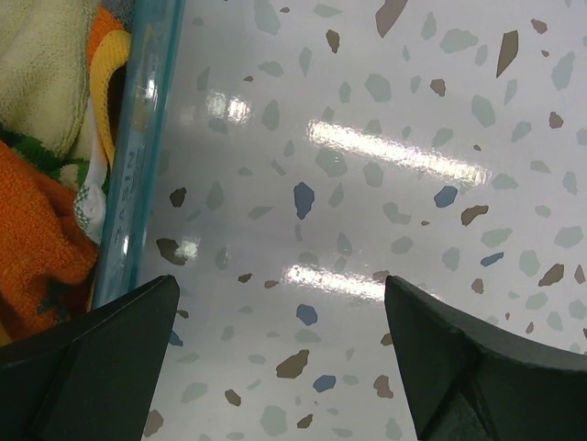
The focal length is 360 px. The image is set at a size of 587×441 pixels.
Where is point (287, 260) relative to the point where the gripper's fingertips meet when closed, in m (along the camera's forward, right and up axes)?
(0.073, 0.001, 0.002)

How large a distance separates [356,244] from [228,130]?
10.3cm

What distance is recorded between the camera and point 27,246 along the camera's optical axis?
118 mm

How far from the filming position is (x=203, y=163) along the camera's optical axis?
0.207m

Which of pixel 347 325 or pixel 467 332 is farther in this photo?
pixel 347 325

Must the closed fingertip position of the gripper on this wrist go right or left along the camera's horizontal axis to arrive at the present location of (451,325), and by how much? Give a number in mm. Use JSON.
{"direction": "right", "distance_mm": 47}

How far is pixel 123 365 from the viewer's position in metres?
0.101

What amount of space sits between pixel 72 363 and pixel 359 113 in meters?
0.183

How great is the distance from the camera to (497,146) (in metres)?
0.219

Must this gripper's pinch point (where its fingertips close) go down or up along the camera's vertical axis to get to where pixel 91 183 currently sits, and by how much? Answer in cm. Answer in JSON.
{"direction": "up", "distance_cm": 3.8}

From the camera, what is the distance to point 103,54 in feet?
0.394

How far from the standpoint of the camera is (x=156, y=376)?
0.410 ft

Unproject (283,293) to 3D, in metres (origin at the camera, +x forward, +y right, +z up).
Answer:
(0.225, -0.010, -0.044)

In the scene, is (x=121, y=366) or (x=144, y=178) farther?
(x=144, y=178)

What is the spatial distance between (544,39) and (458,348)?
21.6 centimetres

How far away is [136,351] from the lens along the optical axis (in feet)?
0.356

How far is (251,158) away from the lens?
20.9 centimetres

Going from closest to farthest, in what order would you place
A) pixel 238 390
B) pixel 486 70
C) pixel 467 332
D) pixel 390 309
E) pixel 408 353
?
1. pixel 467 332
2. pixel 408 353
3. pixel 390 309
4. pixel 486 70
5. pixel 238 390

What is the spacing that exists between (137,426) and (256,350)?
12.4 centimetres

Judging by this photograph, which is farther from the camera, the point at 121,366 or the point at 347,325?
the point at 347,325

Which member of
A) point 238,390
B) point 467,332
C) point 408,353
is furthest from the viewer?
point 238,390

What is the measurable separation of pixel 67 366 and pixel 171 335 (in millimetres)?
157

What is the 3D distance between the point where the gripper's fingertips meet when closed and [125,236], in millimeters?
62

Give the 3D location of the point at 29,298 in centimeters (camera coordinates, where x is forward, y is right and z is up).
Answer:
(12.6, -9.6, -2.7)

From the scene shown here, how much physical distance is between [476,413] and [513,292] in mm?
195

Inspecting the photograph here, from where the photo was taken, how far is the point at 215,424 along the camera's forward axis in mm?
238

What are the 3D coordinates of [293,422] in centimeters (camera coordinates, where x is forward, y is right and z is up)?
(24.2, -0.4, -13.5)
